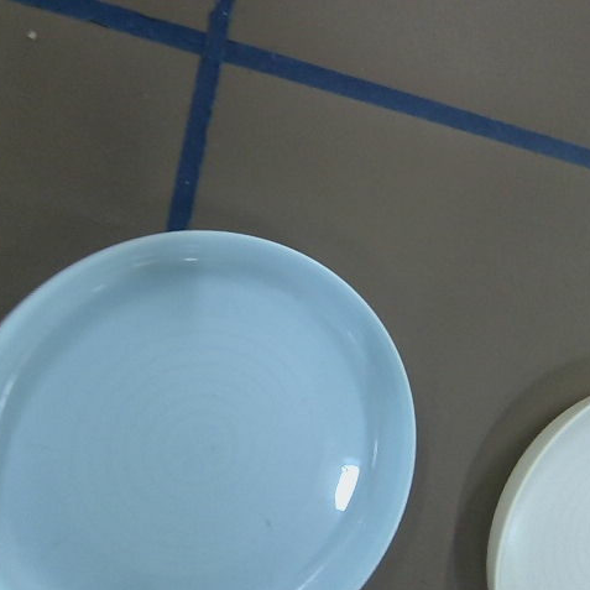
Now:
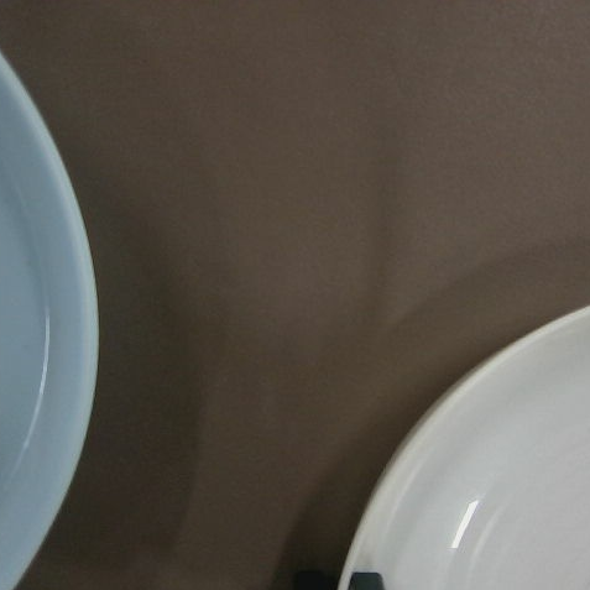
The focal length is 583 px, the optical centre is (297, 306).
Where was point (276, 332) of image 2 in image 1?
[445, 409]
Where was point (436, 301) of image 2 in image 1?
[520, 385]
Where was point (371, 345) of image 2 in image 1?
[490, 411]
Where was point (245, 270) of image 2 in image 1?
[430, 379]
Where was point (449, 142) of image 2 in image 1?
[524, 304]
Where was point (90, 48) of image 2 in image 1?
[356, 275]
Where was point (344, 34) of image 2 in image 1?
[473, 255]
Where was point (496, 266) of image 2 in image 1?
[548, 364]
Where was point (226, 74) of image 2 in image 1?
[419, 281]
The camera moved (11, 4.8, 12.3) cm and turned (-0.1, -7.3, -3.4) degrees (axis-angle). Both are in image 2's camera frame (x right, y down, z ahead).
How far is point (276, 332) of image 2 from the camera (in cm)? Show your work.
In image 1: (445, 409)
Lens distortion: small
Corrected for the turn = (445, 409) rotated by (0.1, 7.3, 3.4) degrees = (520, 423)
Shift in x = 520 - 276 = 244 px
Pixels from centre = 520 - 297 = 223 px
Depth = (focal length * move right - pixels from centre * move ahead) / shift = (583 * 11 - 223 * 12.3) / 244 = (6413 - 2742.9) / 244 = 3670.1 / 244 = 15.0 cm
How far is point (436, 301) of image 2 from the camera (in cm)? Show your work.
In image 1: (520, 385)
Lens distortion: small
Corrected for the turn = (520, 385) rotated by (0.1, 7.3, 3.4) degrees = (604, 405)
Shift in x = 604 - 436 = 168 px
Pixels from centre = 604 - 297 = 307 px
Depth = (focal length * move right - pixels from centre * move ahead) / shift = (583 * 11 - 307 * 12.3) / 168 = (6413 - 3776.1) / 168 = 2636.9 / 168 = 15.7 cm
